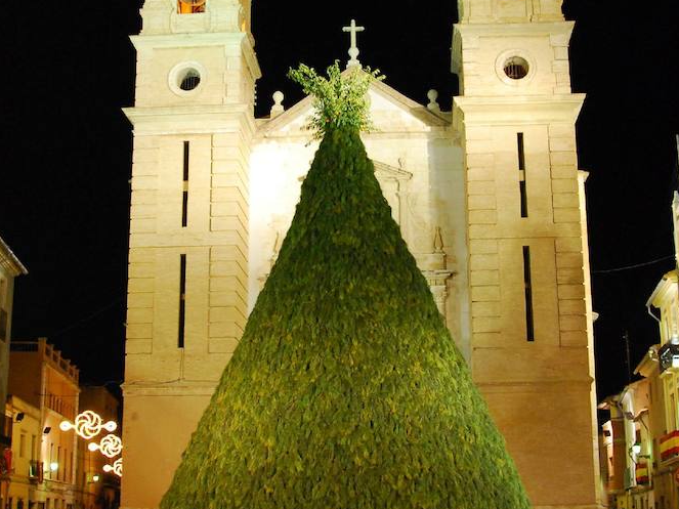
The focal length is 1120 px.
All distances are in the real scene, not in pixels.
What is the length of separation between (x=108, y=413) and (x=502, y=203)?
1775 inches

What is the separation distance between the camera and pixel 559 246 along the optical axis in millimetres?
33037

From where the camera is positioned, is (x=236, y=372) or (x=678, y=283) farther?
(x=678, y=283)

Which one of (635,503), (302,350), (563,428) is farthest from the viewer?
(635,503)

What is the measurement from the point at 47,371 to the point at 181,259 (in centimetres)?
2099

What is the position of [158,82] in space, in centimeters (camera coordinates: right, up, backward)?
(-568, 540, -3501)

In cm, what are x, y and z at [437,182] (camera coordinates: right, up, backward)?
(312, 228, -3566)

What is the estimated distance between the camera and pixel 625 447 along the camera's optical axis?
199 feet

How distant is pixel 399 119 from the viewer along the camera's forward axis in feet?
118

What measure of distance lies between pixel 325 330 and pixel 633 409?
132ft

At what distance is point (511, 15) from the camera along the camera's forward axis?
3515cm

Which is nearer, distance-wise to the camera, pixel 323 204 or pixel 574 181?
pixel 323 204

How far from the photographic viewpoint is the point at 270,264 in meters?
35.6

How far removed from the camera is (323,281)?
19.4 meters

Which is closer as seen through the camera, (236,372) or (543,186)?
(236,372)

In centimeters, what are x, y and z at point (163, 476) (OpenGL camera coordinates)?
(-499, -629, -3195)

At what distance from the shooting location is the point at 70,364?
59.9 metres

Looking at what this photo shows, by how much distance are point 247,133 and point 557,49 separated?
32.8 feet

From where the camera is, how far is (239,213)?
111ft

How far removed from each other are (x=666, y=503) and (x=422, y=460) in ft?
93.8

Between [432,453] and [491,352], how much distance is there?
14.4 metres

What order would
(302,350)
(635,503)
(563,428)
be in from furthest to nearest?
(635,503) → (563,428) → (302,350)

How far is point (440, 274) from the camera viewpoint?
34388mm
